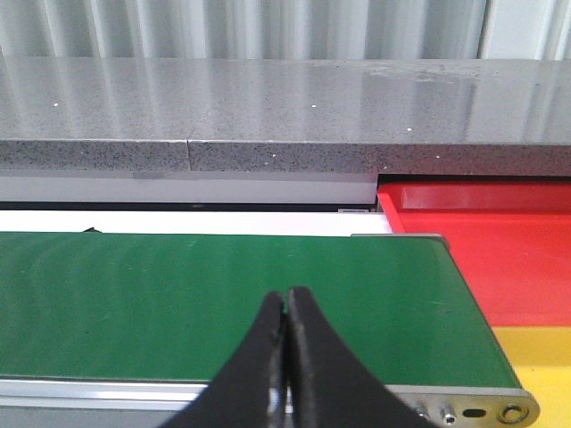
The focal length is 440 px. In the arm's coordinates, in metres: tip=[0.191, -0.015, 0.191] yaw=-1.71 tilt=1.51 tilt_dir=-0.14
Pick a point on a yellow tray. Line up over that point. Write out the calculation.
Yellow tray: pixel (538, 351)
Going straight down, the gripper lands: below the picture
Offset right in the picture ≈ 0.184 m
Offset up in the picture ≈ 0.161 m
Picture right, in the arm's axes = (cos(yaw), sin(yaw)) = (cos(-1.71), sin(-1.71)) = (-0.139, -0.990)
Picture up, in the arm's axes = (-sin(yaw), cos(yaw)) = (0.990, -0.139)
Move = offset right × picture right + offset up × picture up = 0.184 × (-0.139, -0.990) + 0.161 × (0.990, -0.139) = (0.134, -0.205) m
Goal = tip + move = (0.191, -0.015) + (0.134, -0.205) = (0.325, -0.220) m
Distance to move = √(0.134² + (-0.205)²) = 0.245 m
Lined up before the move (within 0.02 m)? 0.245 ≥ 0.02, so no
